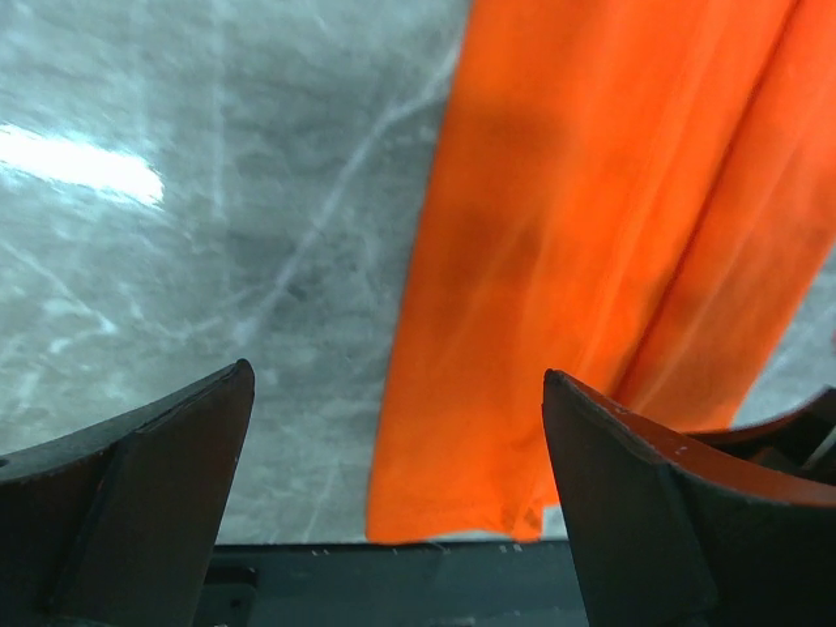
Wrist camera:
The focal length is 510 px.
Input: Is the gripper pointing at the orange cloth at <628, 227> tightly enough, meaning within 4.3cm?
Output: No
Input: The orange cloth at <628, 227> — how far ahead of the fingertips along the approach axis? Report lengths in centimetres. Just the number.
Output: 9.8
